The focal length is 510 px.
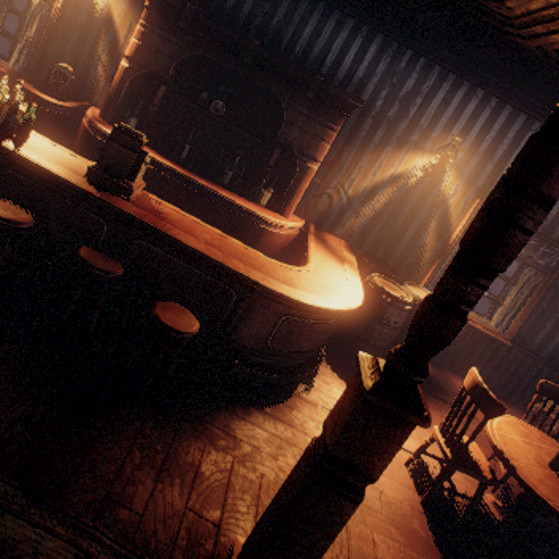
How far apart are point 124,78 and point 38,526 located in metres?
5.40

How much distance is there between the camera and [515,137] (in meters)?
6.82

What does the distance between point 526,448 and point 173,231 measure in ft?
12.6

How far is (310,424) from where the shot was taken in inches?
200

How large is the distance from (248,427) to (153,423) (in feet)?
2.91

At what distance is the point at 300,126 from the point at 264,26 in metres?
1.48

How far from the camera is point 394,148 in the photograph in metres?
6.98

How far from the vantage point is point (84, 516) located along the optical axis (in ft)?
10.4

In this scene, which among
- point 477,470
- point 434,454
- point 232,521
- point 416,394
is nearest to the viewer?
point 416,394

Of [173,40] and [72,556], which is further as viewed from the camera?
[173,40]

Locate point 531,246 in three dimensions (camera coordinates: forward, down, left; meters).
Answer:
(7.32, -0.51, -3.58)

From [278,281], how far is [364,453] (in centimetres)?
245

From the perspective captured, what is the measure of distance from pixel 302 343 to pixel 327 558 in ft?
6.27

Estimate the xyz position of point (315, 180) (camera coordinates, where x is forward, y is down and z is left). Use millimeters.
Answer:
(7226, -1469, -517)

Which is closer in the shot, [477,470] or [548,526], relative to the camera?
[477,470]

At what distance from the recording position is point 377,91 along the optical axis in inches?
264

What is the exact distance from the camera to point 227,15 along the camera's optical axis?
21.2ft

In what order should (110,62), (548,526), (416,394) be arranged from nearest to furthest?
(416,394), (548,526), (110,62)

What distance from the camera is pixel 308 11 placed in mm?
6368

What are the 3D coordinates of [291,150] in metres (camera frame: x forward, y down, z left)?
(7.03, -1.87, -0.17)

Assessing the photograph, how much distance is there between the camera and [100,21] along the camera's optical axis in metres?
6.58

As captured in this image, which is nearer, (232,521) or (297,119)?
(232,521)

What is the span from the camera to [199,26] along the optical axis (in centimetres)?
613
